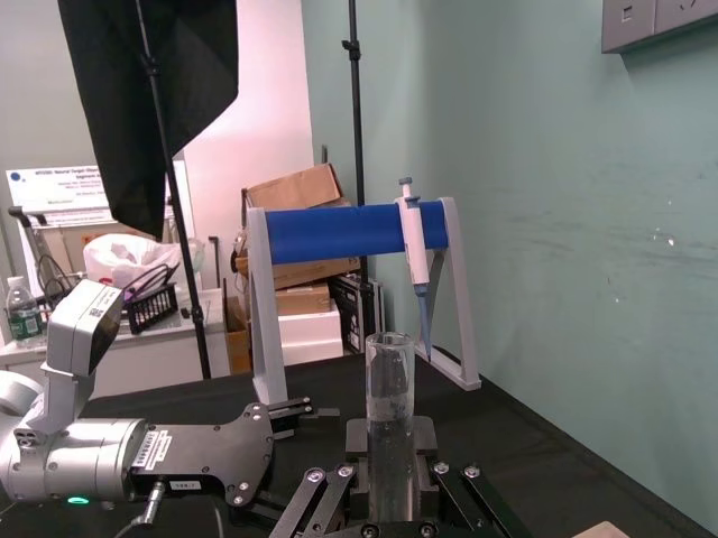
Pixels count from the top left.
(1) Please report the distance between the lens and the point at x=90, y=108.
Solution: Around 37.1 inches.
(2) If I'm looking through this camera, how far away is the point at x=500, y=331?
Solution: That's 43.2 inches.
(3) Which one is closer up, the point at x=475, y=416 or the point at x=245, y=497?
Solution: The nearer one is the point at x=245, y=497.
